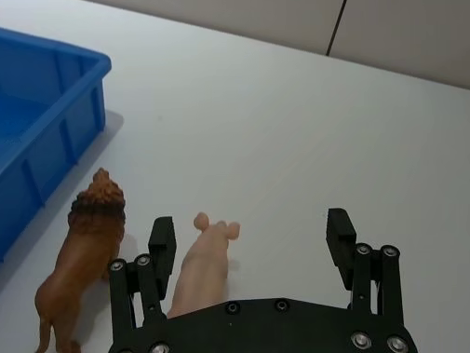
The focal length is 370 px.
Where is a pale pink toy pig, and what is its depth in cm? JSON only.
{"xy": [203, 273], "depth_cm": 21.0}
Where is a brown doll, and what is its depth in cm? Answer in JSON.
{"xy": [96, 217], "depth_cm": 21.3}
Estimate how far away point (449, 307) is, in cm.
26.6
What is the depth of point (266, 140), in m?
0.380
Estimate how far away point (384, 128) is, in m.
0.423
